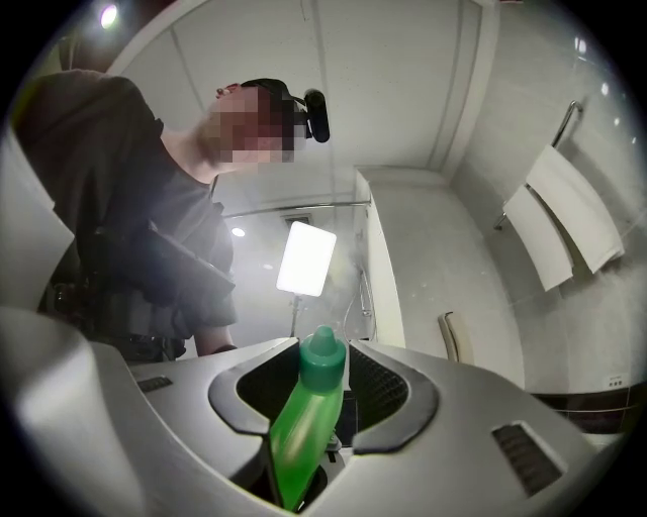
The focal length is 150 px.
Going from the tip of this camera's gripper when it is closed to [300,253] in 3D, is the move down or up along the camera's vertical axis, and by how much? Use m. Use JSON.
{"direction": "up", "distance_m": 0.087}

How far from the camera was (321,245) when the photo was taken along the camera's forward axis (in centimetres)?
91.5

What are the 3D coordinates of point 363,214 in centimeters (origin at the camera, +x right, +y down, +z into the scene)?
(26.3, -31.7, 102.7)

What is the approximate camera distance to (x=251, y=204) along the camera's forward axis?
1.090m

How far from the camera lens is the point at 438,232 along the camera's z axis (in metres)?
0.622

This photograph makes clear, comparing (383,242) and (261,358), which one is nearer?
(261,358)

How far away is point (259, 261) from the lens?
4.900 ft

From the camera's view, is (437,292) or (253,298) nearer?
(437,292)

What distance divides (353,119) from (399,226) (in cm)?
59.3

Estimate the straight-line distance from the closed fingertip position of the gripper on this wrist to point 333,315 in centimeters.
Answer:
95.0

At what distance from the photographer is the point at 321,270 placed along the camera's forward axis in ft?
3.014

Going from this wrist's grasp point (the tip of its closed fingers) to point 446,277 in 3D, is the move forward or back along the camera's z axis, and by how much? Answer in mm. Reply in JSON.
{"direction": "forward", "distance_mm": 409}

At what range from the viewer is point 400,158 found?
2.504ft

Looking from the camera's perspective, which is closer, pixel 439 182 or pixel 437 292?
pixel 437 292

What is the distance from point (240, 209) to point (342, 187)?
0.832m

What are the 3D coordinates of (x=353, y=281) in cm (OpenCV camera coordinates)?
(20.4, 15.9, 111.5)

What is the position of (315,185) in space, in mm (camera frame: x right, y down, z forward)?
(-67, -502, 964)

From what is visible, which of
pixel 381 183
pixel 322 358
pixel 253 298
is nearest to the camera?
pixel 322 358

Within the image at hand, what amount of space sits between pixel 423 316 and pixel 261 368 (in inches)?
22.21

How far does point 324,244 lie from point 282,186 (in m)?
0.505

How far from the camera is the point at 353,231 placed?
1.287m

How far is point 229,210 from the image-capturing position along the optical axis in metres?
1.126

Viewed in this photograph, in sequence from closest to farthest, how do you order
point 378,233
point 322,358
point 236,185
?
point 322,358 < point 378,233 < point 236,185

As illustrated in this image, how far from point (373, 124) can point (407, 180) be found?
0.392m

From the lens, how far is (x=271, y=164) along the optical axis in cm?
82.0

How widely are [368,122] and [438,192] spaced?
571 mm

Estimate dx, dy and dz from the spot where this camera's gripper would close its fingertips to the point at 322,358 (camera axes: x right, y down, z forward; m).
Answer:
(0.005, 0.010, -0.019)
